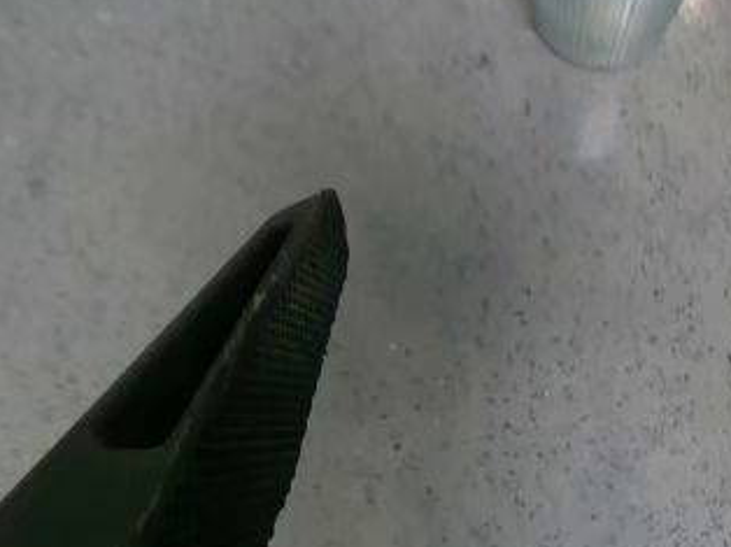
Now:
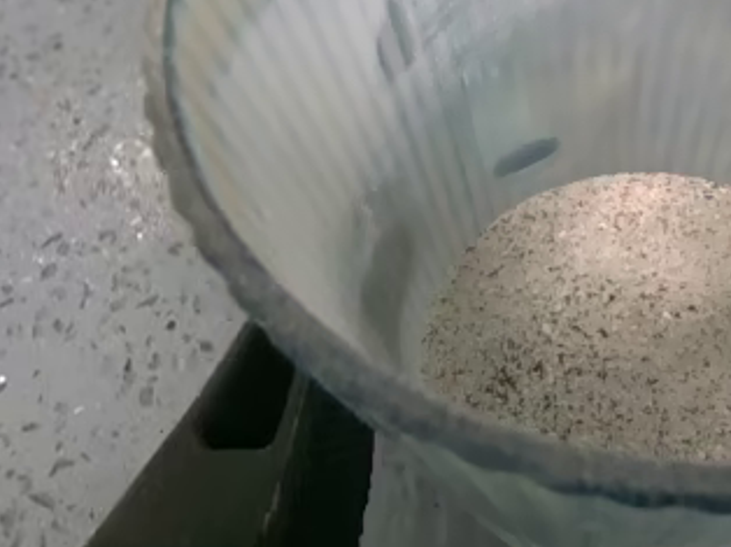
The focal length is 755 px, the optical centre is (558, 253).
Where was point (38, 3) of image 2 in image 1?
out of view
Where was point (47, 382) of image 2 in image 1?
out of view
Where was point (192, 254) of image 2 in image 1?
out of view
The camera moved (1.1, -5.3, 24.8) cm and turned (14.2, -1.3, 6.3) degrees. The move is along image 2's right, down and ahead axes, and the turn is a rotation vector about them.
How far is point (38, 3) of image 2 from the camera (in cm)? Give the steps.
Match in image 1: out of view, so can't triangulate
Depth: about 21.0 cm
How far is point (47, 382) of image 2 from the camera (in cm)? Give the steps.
Match in image 1: out of view, so can't triangulate
Depth: about 15.9 cm
